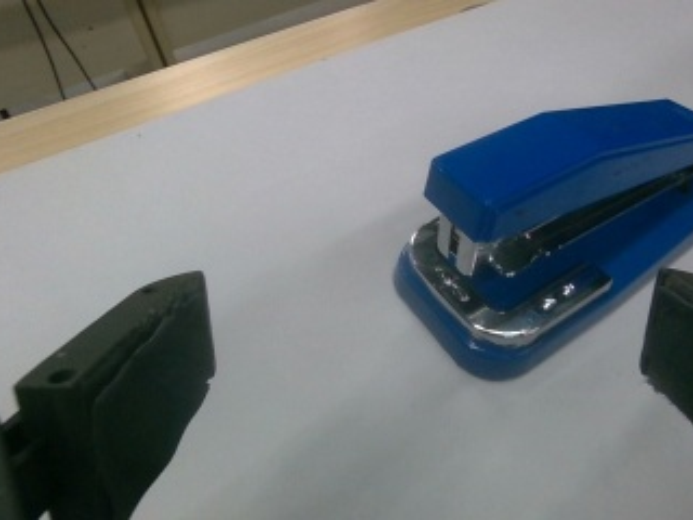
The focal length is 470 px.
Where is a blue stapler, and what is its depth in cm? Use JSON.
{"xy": [581, 193], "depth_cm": 12.5}
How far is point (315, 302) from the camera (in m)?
0.16
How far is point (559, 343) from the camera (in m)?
0.14
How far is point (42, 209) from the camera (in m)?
0.20
